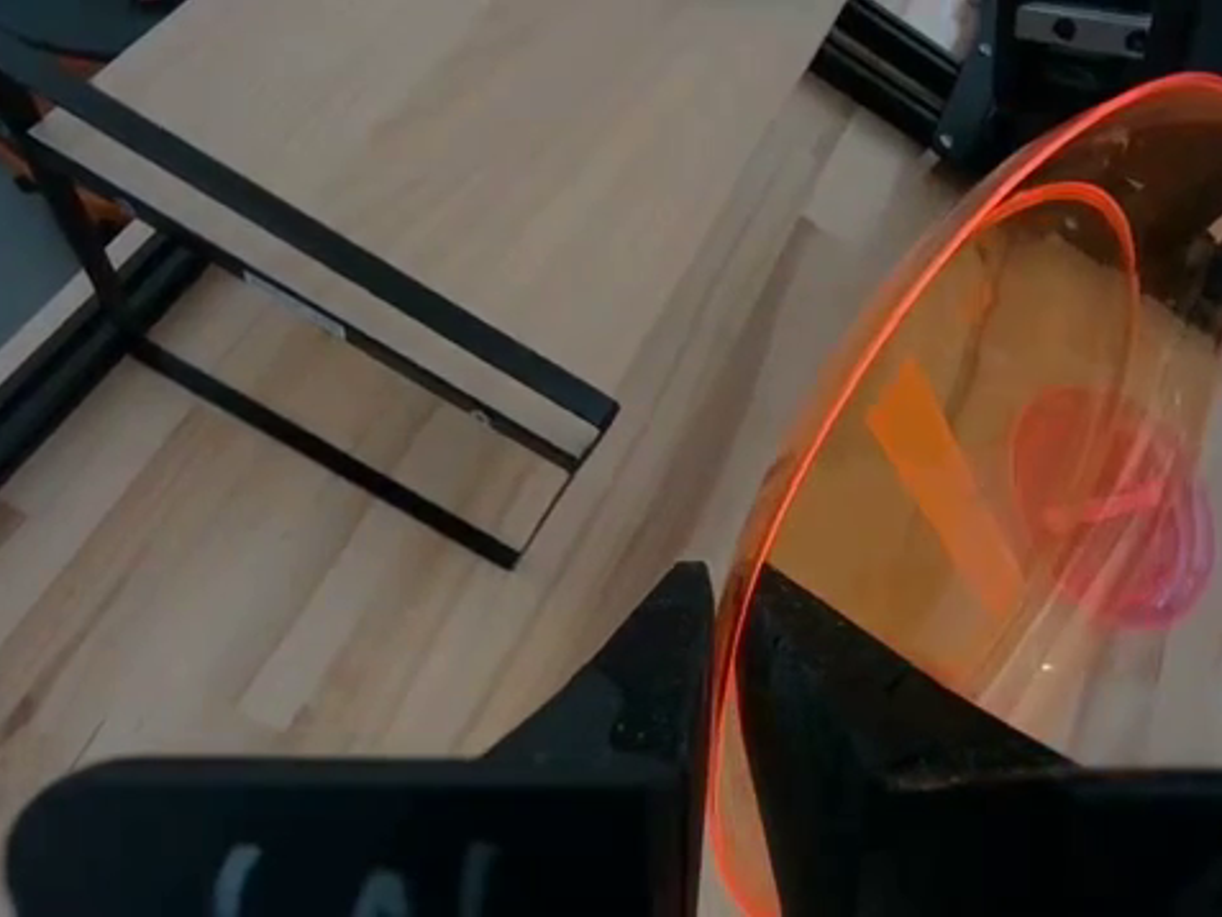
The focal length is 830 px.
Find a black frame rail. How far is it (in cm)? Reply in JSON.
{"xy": [24, 75], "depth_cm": 22.1}
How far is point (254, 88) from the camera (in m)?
0.276
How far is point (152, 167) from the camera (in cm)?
25.6
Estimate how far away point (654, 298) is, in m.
0.300
